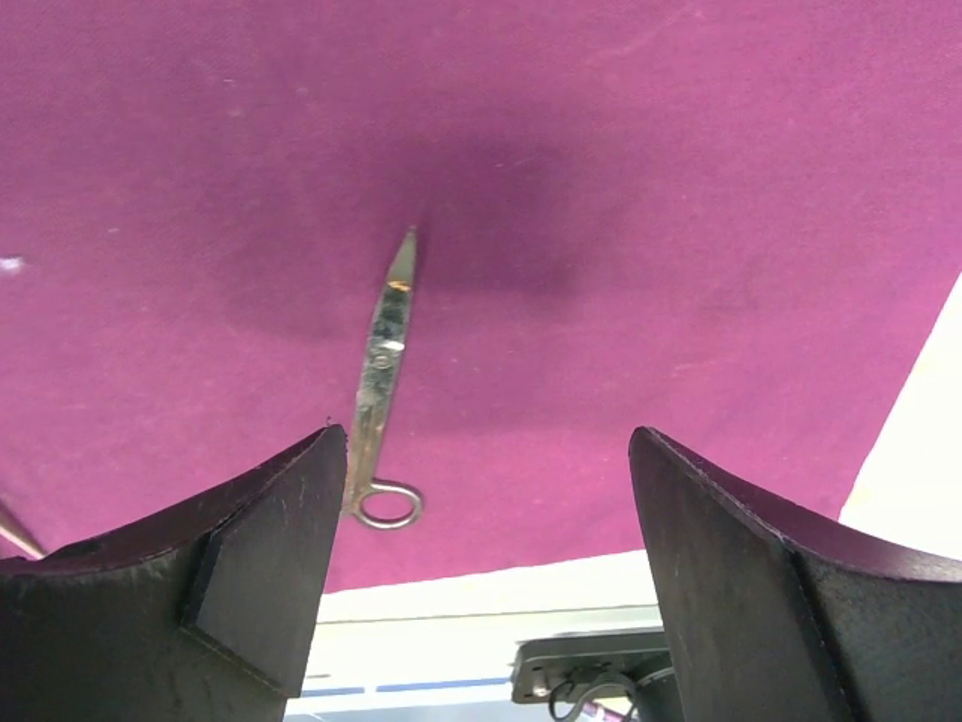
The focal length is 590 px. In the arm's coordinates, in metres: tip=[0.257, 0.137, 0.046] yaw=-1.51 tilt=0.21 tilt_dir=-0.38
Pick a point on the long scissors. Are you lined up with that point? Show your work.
Long scissors: at (393, 315)
Where the gripper would land: (477, 351)
Offset right in the picture ≈ -0.023 m
Offset up in the picture ≈ 0.015 m
Picture right, in the arm's axes = (cos(yaw), sin(yaw)) = (cos(-1.51), sin(-1.51)) = (0.061, -0.998)
Picture up, in the arm's axes = (-sin(yaw), cos(yaw)) = (0.998, 0.061)
Move = offset right × picture right + offset up × picture up = -0.023 × (0.061, -0.998) + 0.015 × (0.998, 0.061) = (0.014, 0.024) m
Target = tip + move = (0.257, 0.137) + (0.014, 0.024) = (0.271, 0.161) m
Distance to move = √(0.014² + 0.024²) = 0.028 m
Lined up (within 0.02 m)? 0.028 ≥ 0.02, so no
